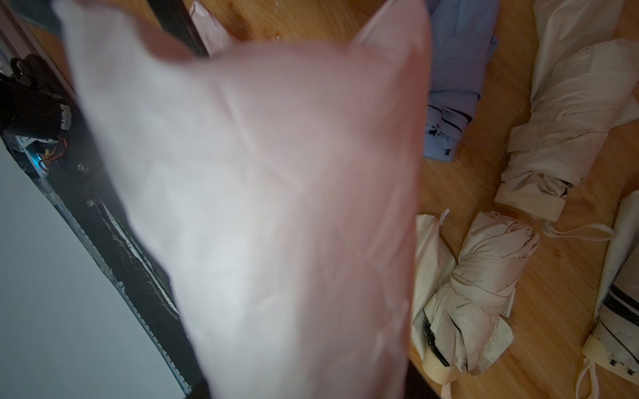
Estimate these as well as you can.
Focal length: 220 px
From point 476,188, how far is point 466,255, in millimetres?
80mm.
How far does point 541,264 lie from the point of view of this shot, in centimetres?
26.8cm.
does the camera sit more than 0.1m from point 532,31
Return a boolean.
True
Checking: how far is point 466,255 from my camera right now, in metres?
0.250m.
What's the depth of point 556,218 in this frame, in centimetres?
23.1cm.
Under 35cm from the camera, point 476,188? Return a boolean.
True
